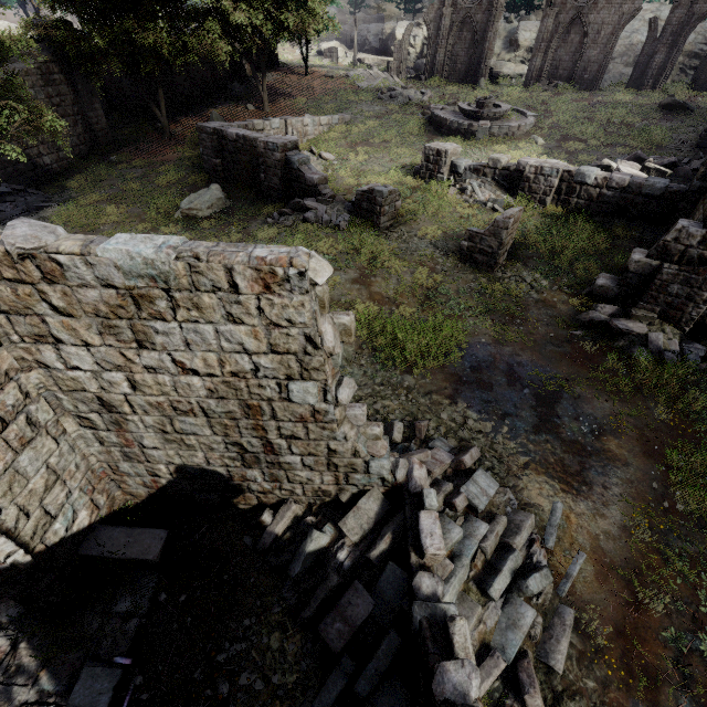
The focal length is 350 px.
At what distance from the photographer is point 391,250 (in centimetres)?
1246

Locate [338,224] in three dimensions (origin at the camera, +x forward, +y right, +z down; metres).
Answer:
(13.57, -0.57, -4.94)

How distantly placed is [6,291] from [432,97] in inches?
1235

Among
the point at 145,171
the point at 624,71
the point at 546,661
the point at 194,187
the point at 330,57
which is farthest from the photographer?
the point at 330,57

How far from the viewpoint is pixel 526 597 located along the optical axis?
5484 millimetres

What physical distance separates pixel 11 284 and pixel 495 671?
7507 millimetres

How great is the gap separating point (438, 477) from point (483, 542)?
1.28 m

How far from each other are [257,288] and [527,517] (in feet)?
19.6

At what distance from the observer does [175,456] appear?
5.72 meters

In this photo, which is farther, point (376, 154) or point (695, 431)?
point (376, 154)

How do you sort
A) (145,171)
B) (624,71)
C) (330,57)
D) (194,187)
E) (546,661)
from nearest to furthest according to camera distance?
(546,661)
(194,187)
(145,171)
(624,71)
(330,57)

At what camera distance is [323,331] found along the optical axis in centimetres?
416

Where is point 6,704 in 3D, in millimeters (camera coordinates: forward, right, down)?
(4730, -4649, 4694)

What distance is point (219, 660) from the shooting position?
513cm

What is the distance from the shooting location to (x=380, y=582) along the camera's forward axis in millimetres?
5203

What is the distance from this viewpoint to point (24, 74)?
17.6 m

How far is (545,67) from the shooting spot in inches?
1081

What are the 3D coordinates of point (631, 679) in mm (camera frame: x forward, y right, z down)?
(4855, 3816, 4484)

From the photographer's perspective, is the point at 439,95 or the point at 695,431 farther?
the point at 439,95

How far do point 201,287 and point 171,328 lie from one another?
2.40ft

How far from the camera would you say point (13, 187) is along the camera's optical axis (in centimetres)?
1705

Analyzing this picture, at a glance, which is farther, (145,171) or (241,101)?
(241,101)

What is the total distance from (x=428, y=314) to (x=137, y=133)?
24.4 metres
